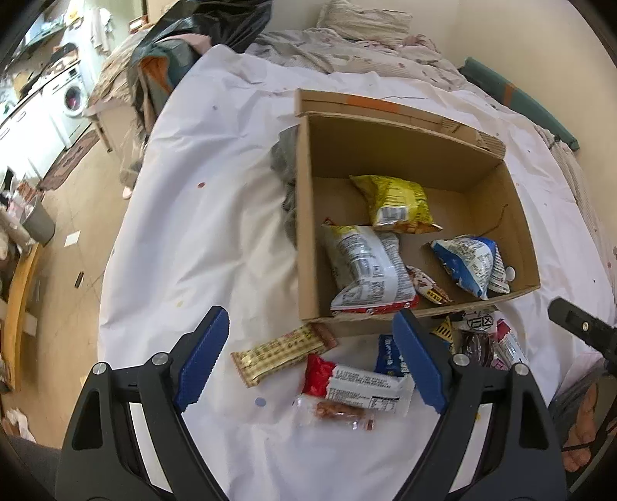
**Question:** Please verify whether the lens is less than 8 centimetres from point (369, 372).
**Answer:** No

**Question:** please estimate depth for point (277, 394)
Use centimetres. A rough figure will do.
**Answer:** 19

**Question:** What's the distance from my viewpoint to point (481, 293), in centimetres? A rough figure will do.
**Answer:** 20

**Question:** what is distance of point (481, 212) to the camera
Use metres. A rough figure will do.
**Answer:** 0.29

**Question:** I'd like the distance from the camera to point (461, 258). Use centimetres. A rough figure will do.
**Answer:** 24

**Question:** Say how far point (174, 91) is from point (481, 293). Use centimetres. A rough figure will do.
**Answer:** 55

